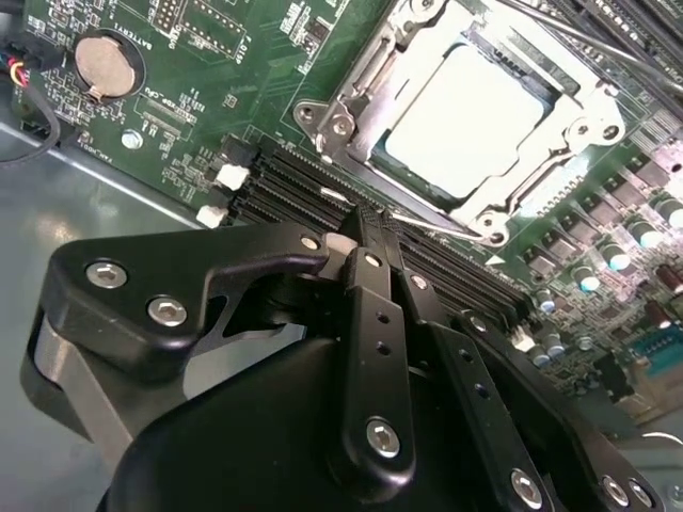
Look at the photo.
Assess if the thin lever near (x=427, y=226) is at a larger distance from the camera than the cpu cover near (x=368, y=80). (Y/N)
Y

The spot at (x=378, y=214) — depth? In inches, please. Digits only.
6.1

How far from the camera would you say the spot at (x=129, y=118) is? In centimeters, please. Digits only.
15.9

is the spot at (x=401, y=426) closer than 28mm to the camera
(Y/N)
N

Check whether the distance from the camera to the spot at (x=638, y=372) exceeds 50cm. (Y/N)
N

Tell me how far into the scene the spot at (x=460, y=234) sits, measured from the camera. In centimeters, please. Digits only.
17.7

